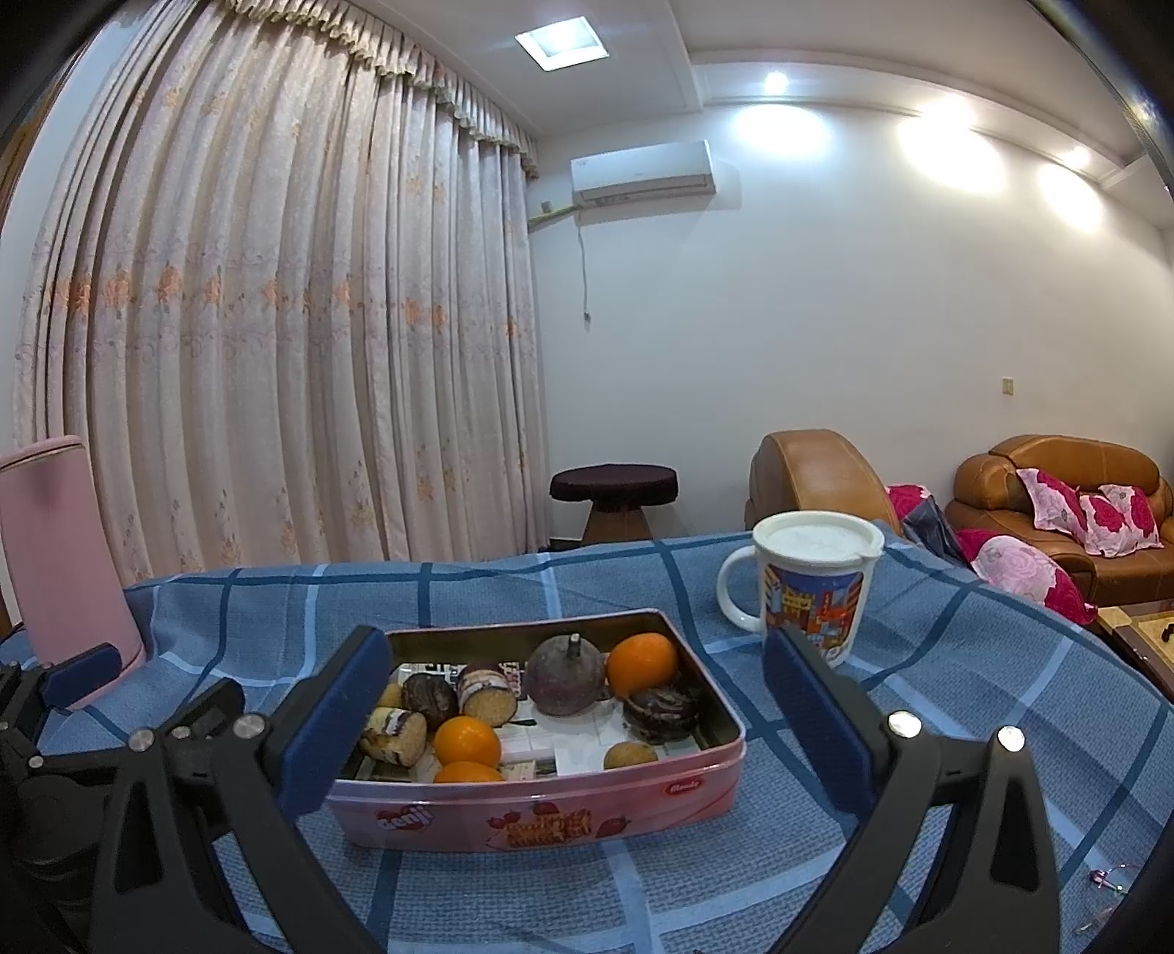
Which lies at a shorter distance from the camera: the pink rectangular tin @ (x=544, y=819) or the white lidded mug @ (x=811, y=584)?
The pink rectangular tin is in front.
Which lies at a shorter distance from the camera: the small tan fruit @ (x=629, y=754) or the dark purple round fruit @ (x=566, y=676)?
The small tan fruit is in front.
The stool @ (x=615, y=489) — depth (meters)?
2.031 meters.
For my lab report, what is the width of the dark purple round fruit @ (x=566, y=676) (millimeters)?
The dark purple round fruit @ (x=566, y=676): about 50 millimeters.
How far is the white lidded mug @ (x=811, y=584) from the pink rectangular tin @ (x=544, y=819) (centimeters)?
Close to 20.9 centimeters.
